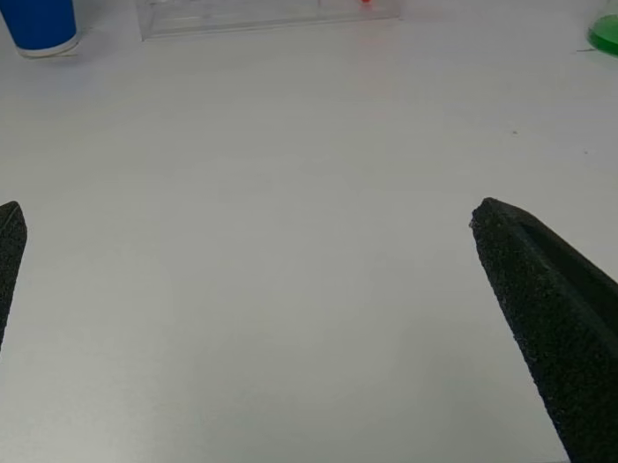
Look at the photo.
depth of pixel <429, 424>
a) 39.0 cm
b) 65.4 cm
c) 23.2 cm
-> c
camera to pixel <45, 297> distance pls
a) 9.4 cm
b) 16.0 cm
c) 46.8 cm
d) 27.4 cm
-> d
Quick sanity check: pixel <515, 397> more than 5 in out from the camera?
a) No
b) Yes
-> b
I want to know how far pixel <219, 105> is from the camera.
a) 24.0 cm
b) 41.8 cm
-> b
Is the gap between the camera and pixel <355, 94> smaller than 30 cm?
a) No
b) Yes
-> a
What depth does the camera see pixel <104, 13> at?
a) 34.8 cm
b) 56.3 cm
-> b
